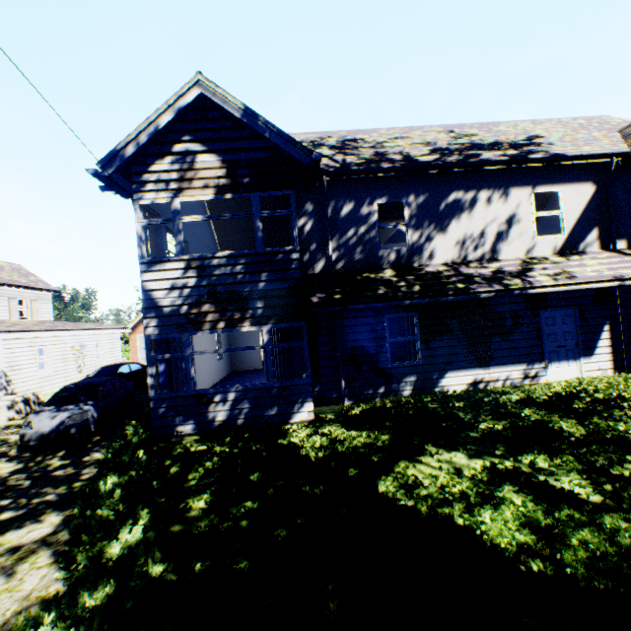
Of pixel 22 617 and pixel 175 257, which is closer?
pixel 22 617

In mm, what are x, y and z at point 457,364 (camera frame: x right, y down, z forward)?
(4375, 1499, 9688)

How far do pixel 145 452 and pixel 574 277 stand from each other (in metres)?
11.9

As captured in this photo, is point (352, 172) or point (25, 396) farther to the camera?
point (25, 396)

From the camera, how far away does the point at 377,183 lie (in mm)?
9688

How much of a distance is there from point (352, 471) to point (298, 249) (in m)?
5.41

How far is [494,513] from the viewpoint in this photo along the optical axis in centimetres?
433

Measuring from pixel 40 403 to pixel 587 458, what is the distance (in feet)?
48.1

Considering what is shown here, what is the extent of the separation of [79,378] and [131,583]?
2130 centimetres

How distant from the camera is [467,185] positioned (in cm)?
985

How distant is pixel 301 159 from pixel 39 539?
8952mm

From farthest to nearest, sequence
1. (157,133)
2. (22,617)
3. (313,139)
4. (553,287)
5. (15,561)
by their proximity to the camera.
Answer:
(313,139) → (553,287) → (157,133) → (15,561) → (22,617)

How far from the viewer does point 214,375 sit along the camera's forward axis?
15336mm

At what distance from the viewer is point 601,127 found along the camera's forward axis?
13258 millimetres

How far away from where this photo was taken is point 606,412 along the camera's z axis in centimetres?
707

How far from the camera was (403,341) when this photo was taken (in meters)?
9.88

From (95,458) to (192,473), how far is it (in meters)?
3.97

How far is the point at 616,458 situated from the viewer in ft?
17.4

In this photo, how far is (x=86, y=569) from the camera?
351cm

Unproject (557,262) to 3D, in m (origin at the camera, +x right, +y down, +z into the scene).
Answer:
(7.28, -1.59, 9.49)

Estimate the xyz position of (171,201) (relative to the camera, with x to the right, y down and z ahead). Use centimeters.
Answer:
(-376, -296, 820)

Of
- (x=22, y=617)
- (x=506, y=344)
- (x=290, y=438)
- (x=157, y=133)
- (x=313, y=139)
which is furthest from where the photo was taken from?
(x=313, y=139)
